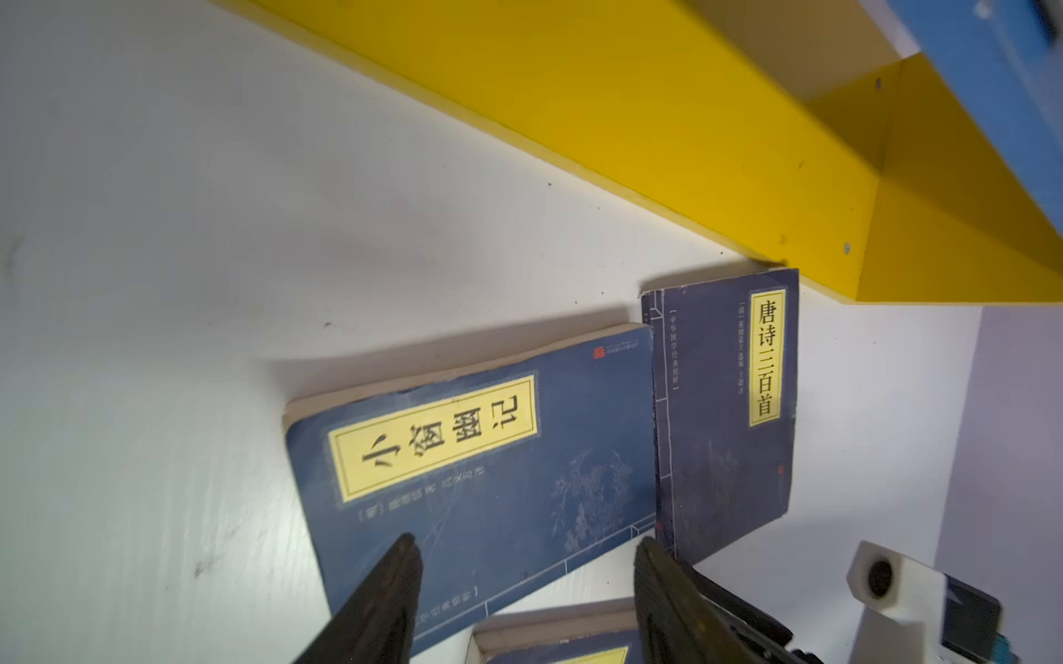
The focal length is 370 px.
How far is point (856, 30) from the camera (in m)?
0.283
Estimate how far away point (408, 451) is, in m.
0.162
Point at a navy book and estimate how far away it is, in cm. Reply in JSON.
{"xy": [493, 457], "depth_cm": 18.5}
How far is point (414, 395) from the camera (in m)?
0.158
